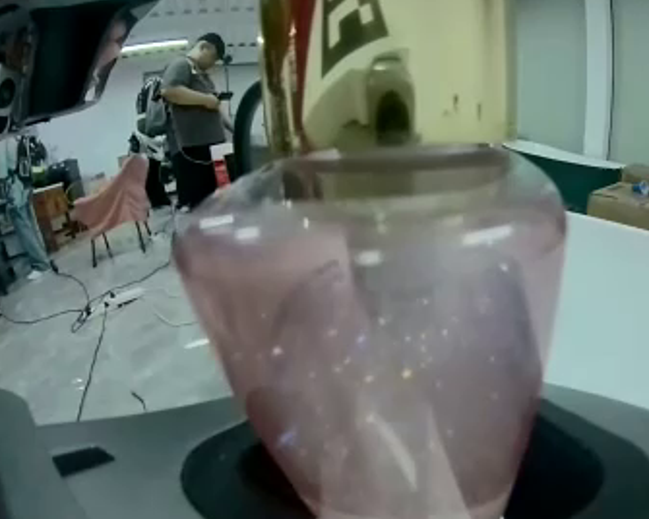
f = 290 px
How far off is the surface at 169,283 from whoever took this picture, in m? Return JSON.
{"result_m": 2.1}
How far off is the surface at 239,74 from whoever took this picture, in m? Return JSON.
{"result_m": 5.6}
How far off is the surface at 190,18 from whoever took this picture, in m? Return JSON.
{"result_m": 3.8}
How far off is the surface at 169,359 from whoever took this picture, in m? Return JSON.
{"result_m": 1.4}
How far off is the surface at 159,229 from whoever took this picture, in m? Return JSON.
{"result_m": 3.0}
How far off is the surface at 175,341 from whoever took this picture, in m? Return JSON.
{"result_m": 1.5}
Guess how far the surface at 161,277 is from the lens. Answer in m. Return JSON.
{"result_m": 2.2}
